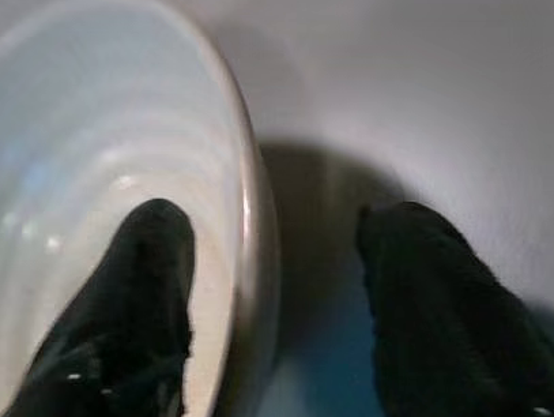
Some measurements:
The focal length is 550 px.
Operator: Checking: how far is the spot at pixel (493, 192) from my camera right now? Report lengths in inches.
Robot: Around 5.1 inches
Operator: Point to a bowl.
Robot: (36, 229)
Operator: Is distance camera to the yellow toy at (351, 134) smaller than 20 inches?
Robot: Not in the image
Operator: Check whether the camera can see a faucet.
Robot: No
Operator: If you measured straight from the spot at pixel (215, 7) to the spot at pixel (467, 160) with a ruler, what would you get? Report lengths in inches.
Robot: Around 4.6 inches
